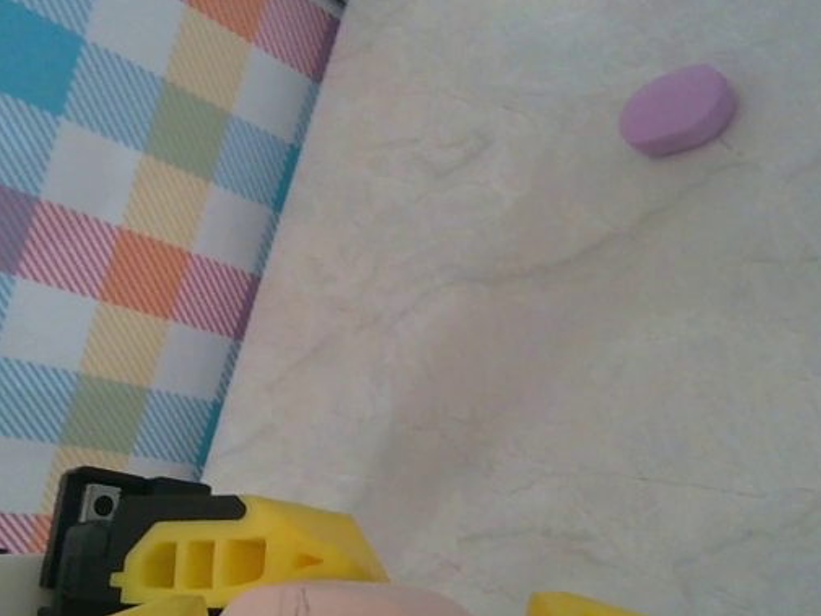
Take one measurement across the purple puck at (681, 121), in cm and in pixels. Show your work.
True size ~ 4.7 cm
Opposite edges: (662, 75), (692, 149)
Apparent size = sqrt((692 - 662)**2 + (149 - 75)**2) = 80 px
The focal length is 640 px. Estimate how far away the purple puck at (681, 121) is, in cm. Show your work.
Depth = focal length * true size / apparent size = 640 * 4.7 / 80 = 37.6 cm
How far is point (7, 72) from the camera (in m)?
0.641
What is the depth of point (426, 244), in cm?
54.6
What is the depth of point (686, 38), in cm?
39.0
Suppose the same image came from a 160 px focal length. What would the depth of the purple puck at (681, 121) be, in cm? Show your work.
Depth = focal length * true size / apparent size = 160 * 4.7 / 80 = 9.4 cm
